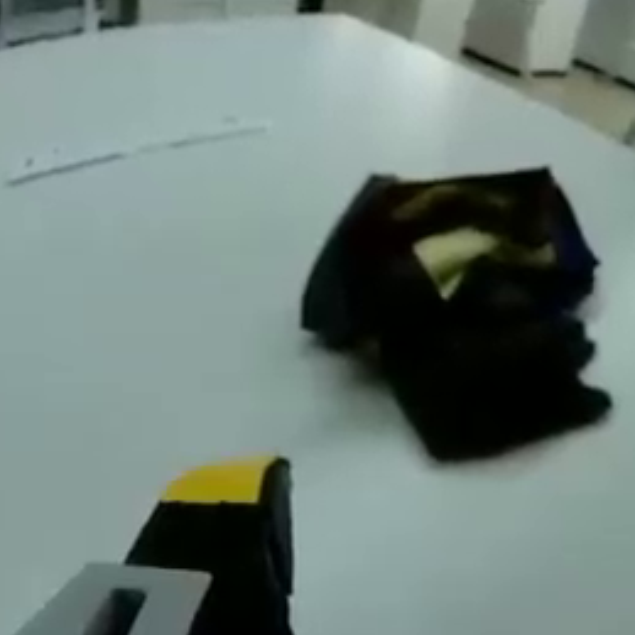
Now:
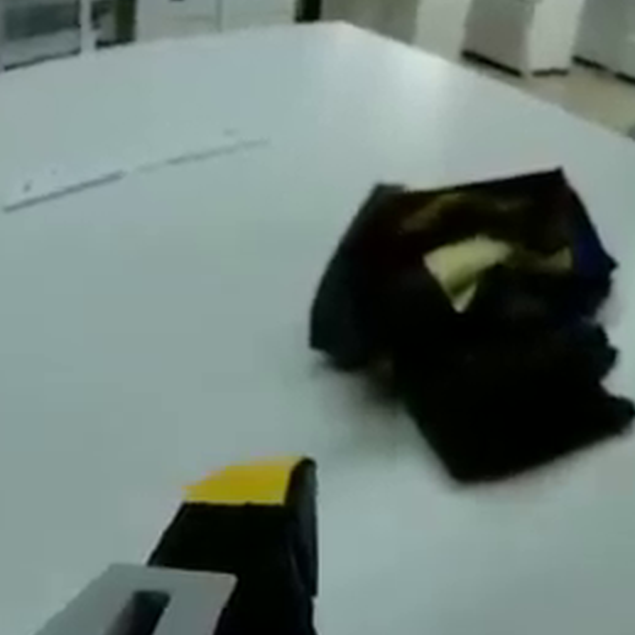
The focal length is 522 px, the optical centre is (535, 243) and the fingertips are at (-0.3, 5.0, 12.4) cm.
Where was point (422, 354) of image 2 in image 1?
[410, 339]
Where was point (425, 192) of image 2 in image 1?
[417, 183]
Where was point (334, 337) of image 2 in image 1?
[325, 318]
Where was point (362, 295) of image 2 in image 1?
[353, 281]
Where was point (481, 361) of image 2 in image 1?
[467, 348]
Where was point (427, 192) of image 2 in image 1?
[419, 183]
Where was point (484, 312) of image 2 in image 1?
[469, 300]
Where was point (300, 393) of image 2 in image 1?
[289, 372]
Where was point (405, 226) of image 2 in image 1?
[395, 215]
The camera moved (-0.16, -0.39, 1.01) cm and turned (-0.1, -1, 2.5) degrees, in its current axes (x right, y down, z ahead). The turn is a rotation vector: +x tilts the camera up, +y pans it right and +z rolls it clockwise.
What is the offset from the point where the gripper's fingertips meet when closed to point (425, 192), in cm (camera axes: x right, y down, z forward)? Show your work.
Same point in image 1: (417, 183)
Lens distortion: small
Corrected for the turn = (417, 183) rotated by (0.1, 1, -2.5) degrees = (424, 187)
Disparity in y = 187 − 192 = -5 px, too small to triangulate
Estimated depth ≈ 27.3 cm
Right of the camera = (x − centre x) × depth / focal length = (425 − 535) × 27.3 / 522 = -5.8 cm
Down from the camera = (y − centre y) × depth / focal length = (192 − 243) × 27.3 / 522 = -2.7 cm
Offset = (right, down, depth) − fingertips = (-5.8, -2.7, 27.3) − (-0.3, 5.0, 12.4) = (-5.5, -7.7, 14.9) cm
Between the fingers? no
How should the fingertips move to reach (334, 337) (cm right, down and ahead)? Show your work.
Same point in image 1: (325, 318)
Lens distortion: significant, but it mostly cancels in the depth
Corrected for the turn = (325, 318) rotated by (0.1, 1, -2.5) degrees = (339, 325)
Disparity in y = 325 − 337 = -12 px
Pixels from centre = 325 − 243 = 82 px
Depth = (focal length × move down − pixels from centre × move ahead) / disparity = (522 × (-0.39) − 82 × 1.01) / (-12) = (-203.58 − 82.82) / (-12) = -286.4 / (-12) = 23.9 cm
Right of the camera ≈ -9.8 cm
Down from the camera ≈ 4.6 cm
Offset = (right, down, depth) − fingertips = (-9.8, 4.6, 23.9) − (-0.3, 5.0, 12.4) = (-9.5, -0.4, 11.5) cm
Between the fingers? no
